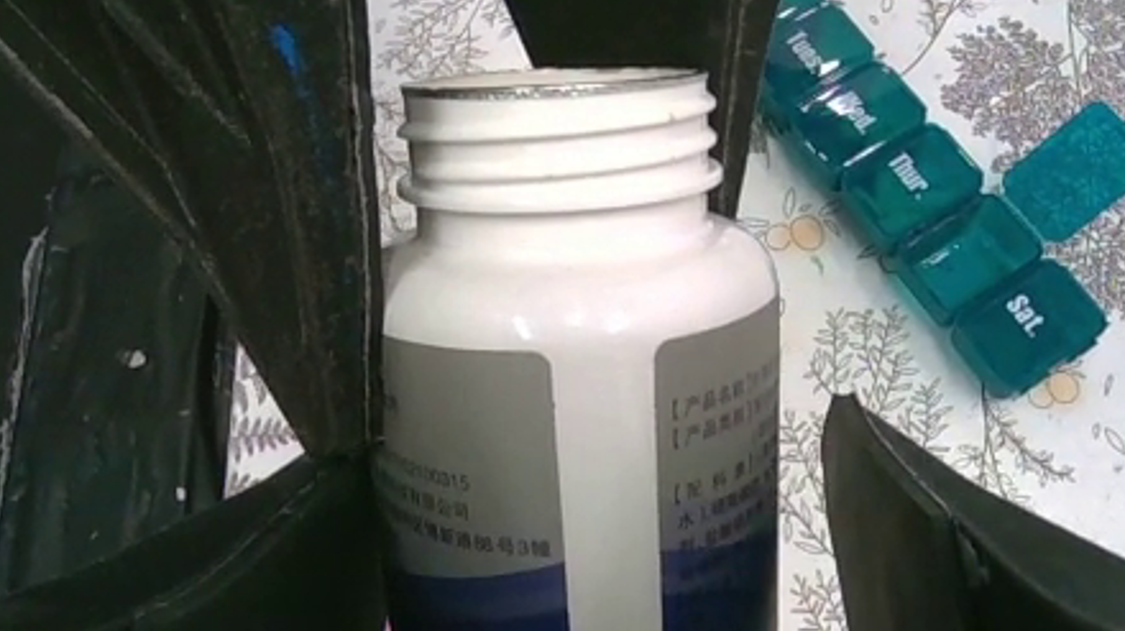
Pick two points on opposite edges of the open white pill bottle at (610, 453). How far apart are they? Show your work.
Actual size: about 4.6 cm
Opposite edges: (377, 453), (775, 453)
Size in pixels = 775 - 377 = 398 px
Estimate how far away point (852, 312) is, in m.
0.328
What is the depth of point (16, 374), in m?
0.345
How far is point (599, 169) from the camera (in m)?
0.102
